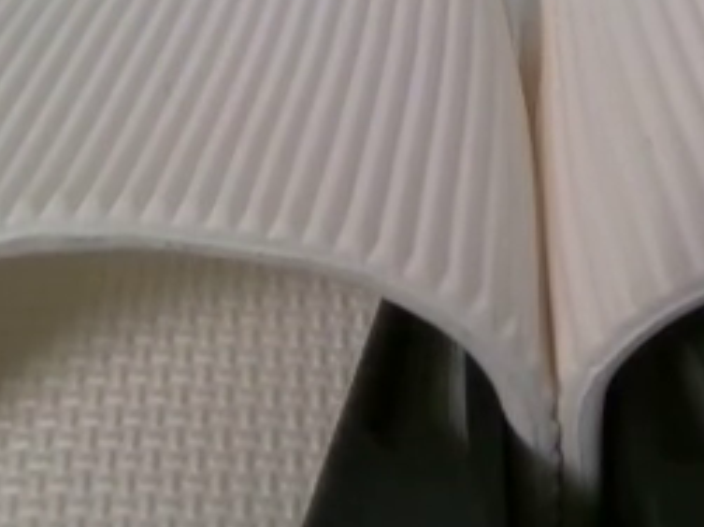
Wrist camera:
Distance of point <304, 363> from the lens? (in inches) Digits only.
5.3
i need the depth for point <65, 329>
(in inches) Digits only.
5.6
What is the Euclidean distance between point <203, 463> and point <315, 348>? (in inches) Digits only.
0.9
